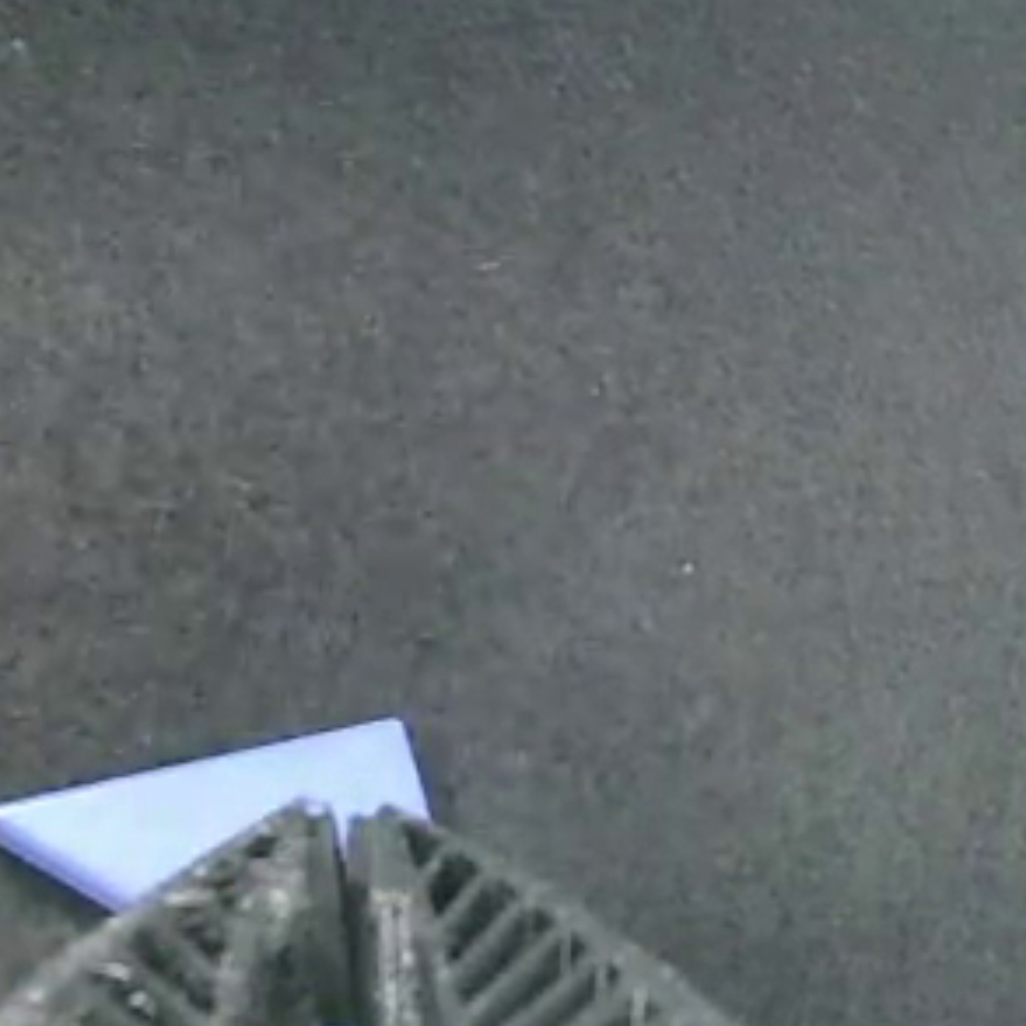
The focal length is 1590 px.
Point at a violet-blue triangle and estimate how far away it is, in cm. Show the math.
Location: (201, 803)
Edge pixels: (21, 864), (417, 775)
Span in pixels = √((417 - 21)² + (864 - 775)²) = 406 px
Real span ≈ 4.4 cm
Depth = focal length · real span / span in pixels = 1590 · 4.4 / 406 = 17.2 cm
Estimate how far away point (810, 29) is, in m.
0.251
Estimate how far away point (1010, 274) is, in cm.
24.0
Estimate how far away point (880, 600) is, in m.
0.214
